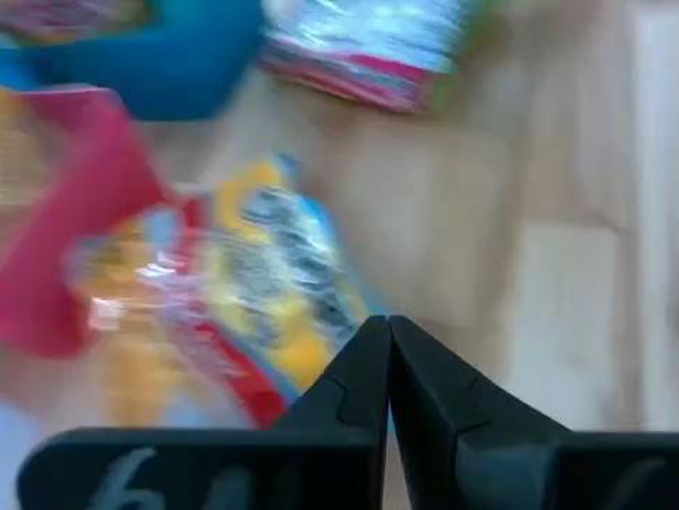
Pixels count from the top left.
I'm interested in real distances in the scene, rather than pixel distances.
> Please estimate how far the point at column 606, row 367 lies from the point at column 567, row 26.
about 18.5 centimeters
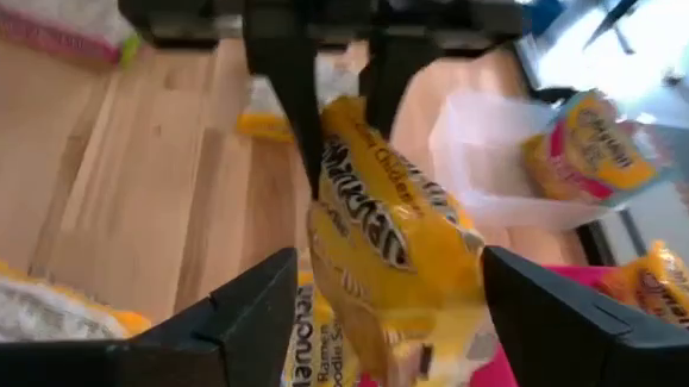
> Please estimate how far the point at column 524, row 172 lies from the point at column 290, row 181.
about 28.0 centimeters
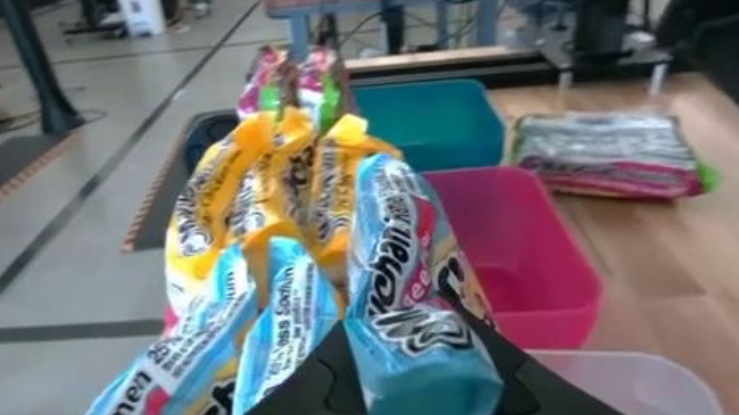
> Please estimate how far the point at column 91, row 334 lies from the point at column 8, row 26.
about 229.4 centimeters
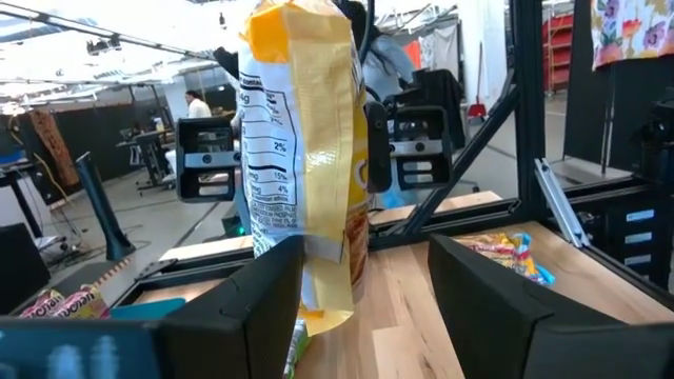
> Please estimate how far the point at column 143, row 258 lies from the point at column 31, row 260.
about 82.4 centimeters
